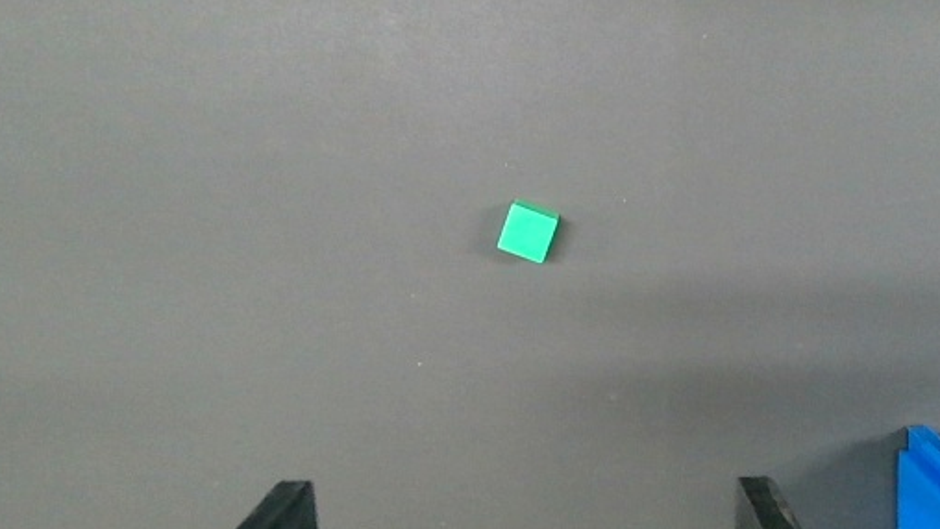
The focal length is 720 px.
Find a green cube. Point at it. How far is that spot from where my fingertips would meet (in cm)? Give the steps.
Where the fingertips would meet: pixel (528, 526), depth ≈ 16.4 cm
Green cube: pixel (528, 230), depth ≈ 55.1 cm
Forward = object depth − fingertip depth = 55.1 − 16.4 = 38.7 cm
Right of the fingertips ≈ -2.5 cm
Down from the fingertips ≈ -8.2 cm
Total distance = √(forward² + right² + down²) = √(38.7² + (-2.5)² + (-8.2)²) = 39.6 cm
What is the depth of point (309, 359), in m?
0.58
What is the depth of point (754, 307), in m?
0.58
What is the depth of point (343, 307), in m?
0.58
